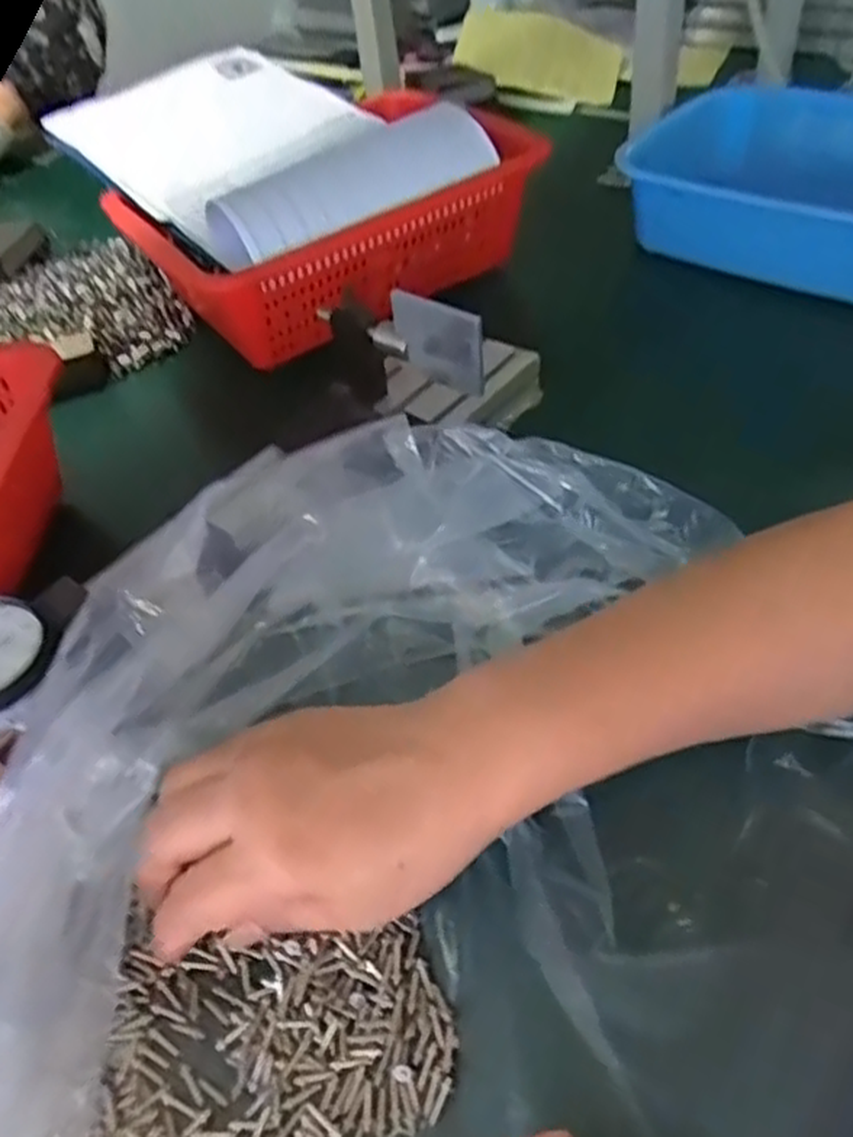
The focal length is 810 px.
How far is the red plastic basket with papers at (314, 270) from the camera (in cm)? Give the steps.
Edges: (178, 293), (538, 132)
True size ≈ 34.3 cm
Apparent size = sqrt((538 - 178)^2 + (293 - 132)^2) = 394 px
Depth = focal length * true size / apparent size = 810 * 34.3 / 394 = 70.5 cm
